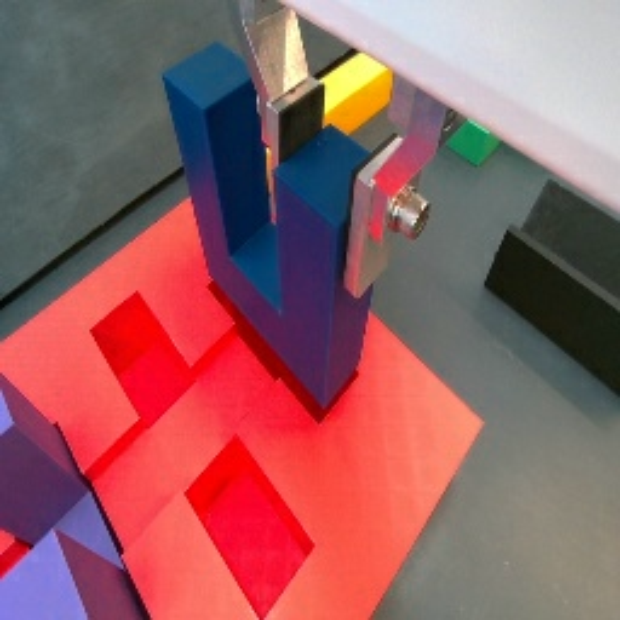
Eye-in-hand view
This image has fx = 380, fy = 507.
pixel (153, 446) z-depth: 0.21 metres.
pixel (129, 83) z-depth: 0.35 metres.
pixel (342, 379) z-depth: 0.20 metres.
